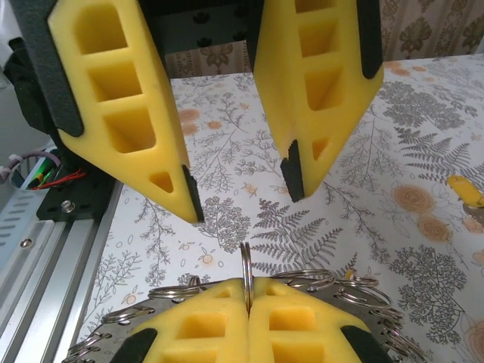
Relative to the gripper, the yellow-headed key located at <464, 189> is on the right.
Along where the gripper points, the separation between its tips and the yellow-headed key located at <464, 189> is 20.7 centimetres.
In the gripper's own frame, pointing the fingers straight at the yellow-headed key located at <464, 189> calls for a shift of 23.6 centimetres right and 6.8 centimetres down.
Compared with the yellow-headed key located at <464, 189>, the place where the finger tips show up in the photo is lower.
